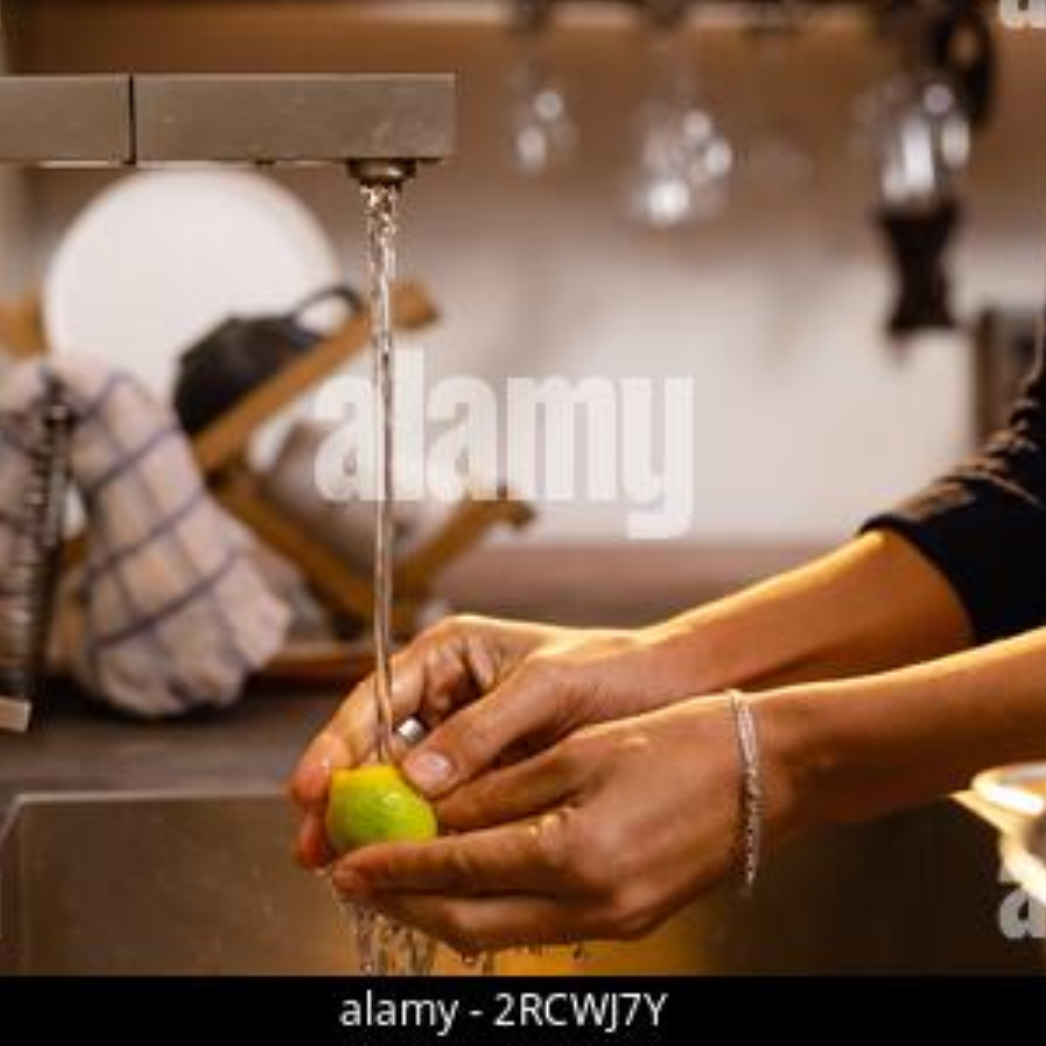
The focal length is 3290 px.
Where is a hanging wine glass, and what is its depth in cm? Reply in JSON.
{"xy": [676, 127], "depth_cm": 240.0}
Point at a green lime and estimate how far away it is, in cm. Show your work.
Position in the image: (376, 809)
Opposite edges: (330, 806), (435, 816)
Size in pixels = √((435 - 330)² + (816 - 806)²) = 105 px
True size ≈ 4.6 cm
Distance = focal length × true size / size in pixels = 3290 × 4.6 / 105 = 144.1 cm
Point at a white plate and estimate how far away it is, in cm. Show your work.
Position in the image: (180, 264)
Opposite edges: (47, 313), (313, 218)
Size in pixels = √((313 - 47)² + (313 - 218)²) = 282 px
True size ≈ 19.8 cm
Distance = focal length × true size / size in pixels = 3290 × 19.8 / 282 = 231.0 cm
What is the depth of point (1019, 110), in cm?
265.6
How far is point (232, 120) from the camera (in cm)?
134.8
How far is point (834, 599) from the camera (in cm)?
160.9
